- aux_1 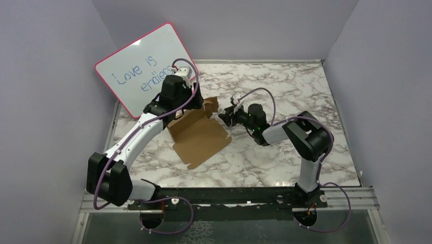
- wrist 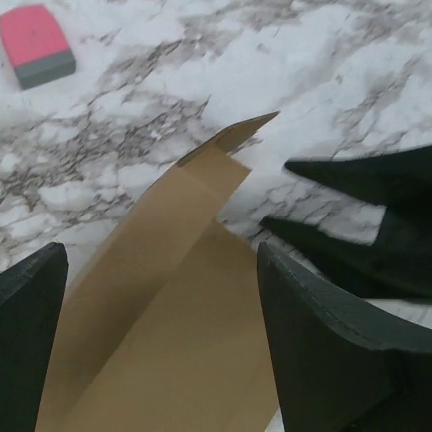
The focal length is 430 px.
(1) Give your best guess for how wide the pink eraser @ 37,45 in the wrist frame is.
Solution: 4.2 cm.
